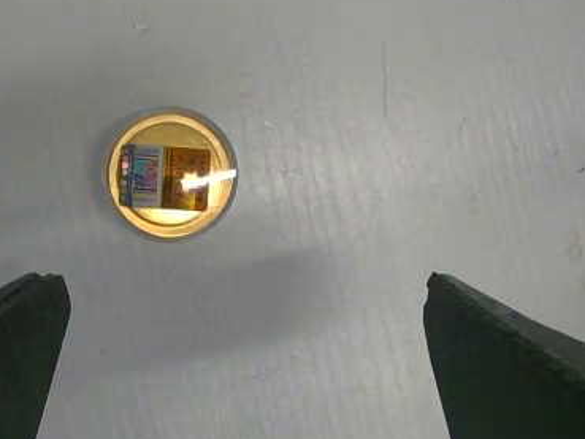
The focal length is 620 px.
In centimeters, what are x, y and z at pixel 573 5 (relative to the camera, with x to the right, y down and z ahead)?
(9.5, -7.3, 21.9)

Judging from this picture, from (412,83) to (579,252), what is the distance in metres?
0.084

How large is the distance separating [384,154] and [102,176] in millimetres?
90

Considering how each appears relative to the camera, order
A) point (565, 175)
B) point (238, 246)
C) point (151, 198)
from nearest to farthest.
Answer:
point (151, 198) < point (238, 246) < point (565, 175)

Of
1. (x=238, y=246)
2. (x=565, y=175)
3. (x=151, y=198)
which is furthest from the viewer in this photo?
(x=565, y=175)

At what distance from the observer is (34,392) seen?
12.7cm

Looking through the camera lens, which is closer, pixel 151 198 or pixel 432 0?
pixel 151 198

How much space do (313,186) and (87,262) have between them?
74 mm

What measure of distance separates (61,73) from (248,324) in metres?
0.096

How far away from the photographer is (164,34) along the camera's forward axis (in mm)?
187

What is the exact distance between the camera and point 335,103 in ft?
0.659

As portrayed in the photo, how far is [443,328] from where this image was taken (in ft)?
0.447

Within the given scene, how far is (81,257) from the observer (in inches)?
7.28

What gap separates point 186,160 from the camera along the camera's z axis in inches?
6.97

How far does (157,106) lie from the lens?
0.616 feet

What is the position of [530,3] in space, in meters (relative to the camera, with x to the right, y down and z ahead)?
(0.080, -0.073, 0.215)

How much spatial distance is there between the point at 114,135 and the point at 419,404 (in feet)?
0.438

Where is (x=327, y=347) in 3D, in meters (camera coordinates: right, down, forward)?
(0.011, 0.042, 0.205)

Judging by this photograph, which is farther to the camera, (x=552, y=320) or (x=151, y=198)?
(x=552, y=320)

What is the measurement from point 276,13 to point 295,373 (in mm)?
115

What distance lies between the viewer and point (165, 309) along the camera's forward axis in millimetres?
192

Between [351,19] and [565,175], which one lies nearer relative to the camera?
[351,19]

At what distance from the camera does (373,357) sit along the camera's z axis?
0.209 metres
